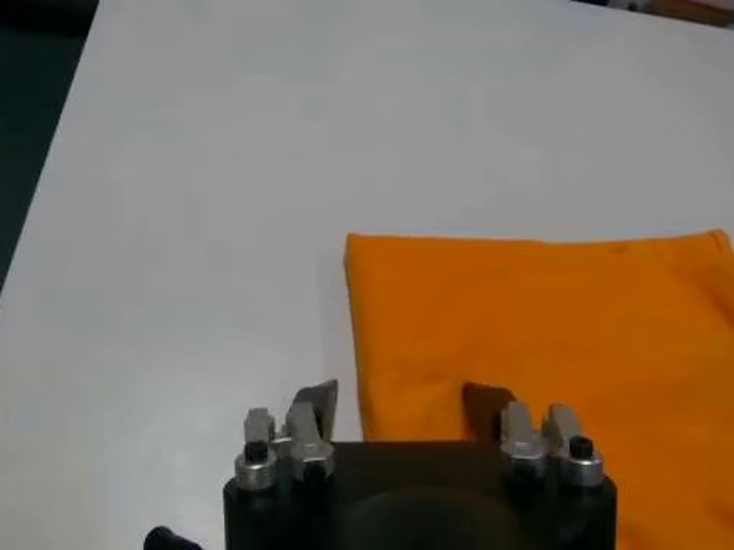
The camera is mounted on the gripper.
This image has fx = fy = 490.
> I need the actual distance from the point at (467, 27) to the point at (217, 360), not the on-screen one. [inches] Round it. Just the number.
16
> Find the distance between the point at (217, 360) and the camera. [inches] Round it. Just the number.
9
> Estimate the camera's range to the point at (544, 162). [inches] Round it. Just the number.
15
